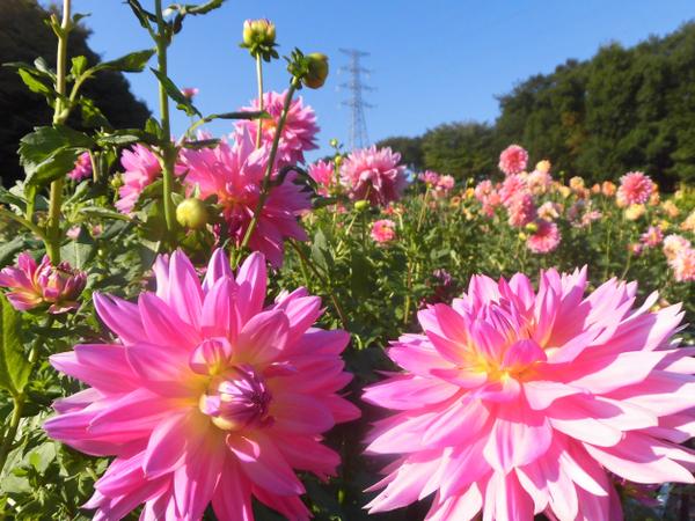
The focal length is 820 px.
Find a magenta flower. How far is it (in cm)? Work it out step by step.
Pixel: (244, 193)
Edge pixels: (203, 148), (305, 240)
Apparent span = sqrt((305 - 203)**2 + (240 - 148)**2) = 137 px
True span ~ 13.5 cm
Depth = focal length * true span / apparent span = 820 * 13.5 / 137 = 80.8 cm
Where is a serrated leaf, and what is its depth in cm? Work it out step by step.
Pixel: (129, 61)
Edge pixels: (95, 70), (155, 51)
Apparent span = sqrt((155 - 95)**2 + (70 - 51)**2) = 63 px
True span ~ 5.6 cm
Depth = focal length * true span / apparent span = 820 * 5.6 / 63 = 72.9 cm
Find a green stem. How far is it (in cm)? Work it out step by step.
Pixel: (269, 166)
Edge pixels: (241, 249), (294, 78)
Apparent span = sqrt((294 - 241)**2 + (249 - 78)**2) = 179 px
True span ~ 16.5 cm
Depth = focal length * true span / apparent span = 820 * 16.5 / 179 = 75.6 cm
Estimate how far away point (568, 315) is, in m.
0.66
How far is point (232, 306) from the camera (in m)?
0.60
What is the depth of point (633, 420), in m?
0.57
